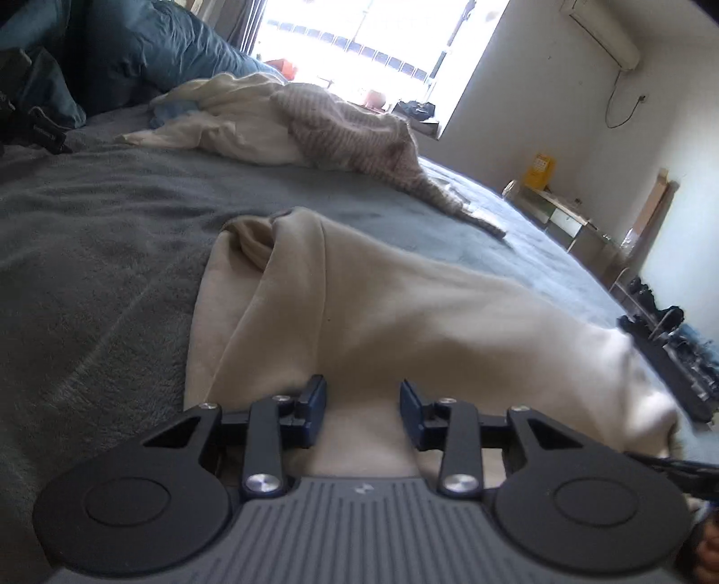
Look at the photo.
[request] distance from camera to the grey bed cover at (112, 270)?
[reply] 0.154 m
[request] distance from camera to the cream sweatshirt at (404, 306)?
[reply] 0.188 m
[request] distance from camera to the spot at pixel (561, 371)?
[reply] 0.194 m
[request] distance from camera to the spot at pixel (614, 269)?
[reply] 1.692 m
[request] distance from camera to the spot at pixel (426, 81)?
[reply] 2.382 m
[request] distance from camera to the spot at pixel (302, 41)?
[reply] 2.079 m
